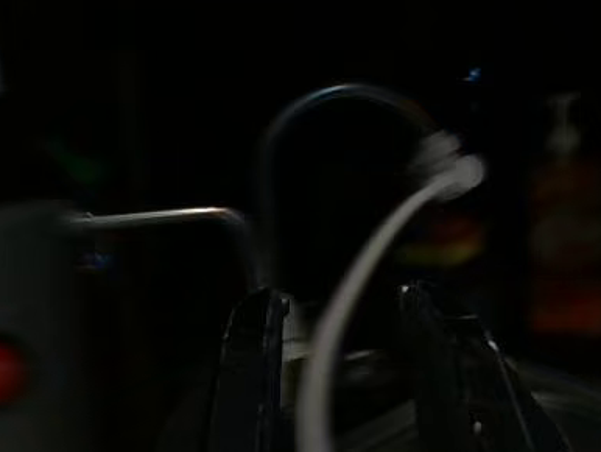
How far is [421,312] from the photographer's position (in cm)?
9.3

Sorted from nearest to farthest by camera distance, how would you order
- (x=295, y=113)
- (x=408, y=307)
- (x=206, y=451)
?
(x=206, y=451)
(x=408, y=307)
(x=295, y=113)

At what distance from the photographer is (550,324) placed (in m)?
0.708

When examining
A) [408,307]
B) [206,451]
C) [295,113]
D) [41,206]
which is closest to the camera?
[206,451]

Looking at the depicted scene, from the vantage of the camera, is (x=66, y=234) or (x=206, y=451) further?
(x=66, y=234)

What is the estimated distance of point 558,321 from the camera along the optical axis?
2.311 feet

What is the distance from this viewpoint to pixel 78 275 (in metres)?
0.379

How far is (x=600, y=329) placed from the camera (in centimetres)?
70.1

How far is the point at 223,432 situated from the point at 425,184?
47.0cm

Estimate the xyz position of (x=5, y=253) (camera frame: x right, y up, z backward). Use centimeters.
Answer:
(-15.4, -1.4, -33.1)

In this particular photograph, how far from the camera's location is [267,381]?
8.0 centimetres

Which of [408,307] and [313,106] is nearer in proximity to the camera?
[408,307]

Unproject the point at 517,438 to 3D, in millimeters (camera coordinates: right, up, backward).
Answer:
(24, -23, -70)

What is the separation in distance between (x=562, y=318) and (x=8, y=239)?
1.926 ft

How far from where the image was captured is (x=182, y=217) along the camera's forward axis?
1.271 ft

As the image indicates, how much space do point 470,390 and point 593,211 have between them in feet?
2.236

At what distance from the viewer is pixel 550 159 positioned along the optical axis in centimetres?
69.9

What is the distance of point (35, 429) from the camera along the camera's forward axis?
354 mm

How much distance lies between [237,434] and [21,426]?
325mm

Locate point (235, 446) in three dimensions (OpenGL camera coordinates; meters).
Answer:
(-0.007, -0.024, -0.070)

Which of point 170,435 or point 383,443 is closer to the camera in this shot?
point 170,435
